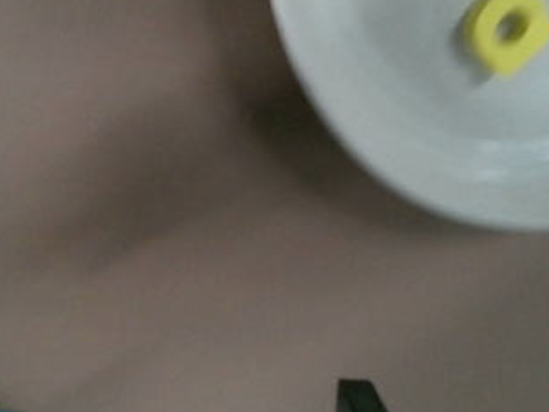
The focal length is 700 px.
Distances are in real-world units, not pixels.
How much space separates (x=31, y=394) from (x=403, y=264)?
0.452ft

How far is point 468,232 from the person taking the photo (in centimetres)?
26.2

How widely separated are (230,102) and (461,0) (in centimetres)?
8.0

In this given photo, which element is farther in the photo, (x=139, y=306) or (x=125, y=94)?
(x=139, y=306)

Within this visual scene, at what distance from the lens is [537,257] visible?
0.901ft

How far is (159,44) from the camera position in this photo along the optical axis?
0.679 ft

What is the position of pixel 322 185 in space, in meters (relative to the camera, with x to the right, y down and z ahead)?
(0.015, -0.007, 0.239)

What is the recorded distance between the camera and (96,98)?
20.8 centimetres

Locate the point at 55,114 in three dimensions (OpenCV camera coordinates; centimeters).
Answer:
(-6.7, -2.8, 20.6)

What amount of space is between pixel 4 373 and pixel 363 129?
0.143 metres

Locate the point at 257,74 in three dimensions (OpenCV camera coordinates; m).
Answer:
(-0.006, -0.041, 0.219)

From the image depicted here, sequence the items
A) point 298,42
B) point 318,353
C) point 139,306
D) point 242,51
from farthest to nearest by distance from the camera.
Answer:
point 318,353, point 139,306, point 242,51, point 298,42

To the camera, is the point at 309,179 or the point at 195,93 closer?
the point at 195,93

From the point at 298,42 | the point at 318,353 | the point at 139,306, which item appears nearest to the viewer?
the point at 298,42

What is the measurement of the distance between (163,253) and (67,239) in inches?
1.26

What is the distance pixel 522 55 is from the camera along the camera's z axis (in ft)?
0.752

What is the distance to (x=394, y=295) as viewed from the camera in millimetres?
263

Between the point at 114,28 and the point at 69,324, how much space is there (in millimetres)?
100

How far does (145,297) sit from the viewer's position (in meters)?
0.236

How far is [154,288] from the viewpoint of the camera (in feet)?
0.773

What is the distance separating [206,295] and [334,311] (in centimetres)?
4.8

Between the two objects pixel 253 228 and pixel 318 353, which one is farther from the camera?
pixel 318 353

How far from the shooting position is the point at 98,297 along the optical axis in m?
0.231
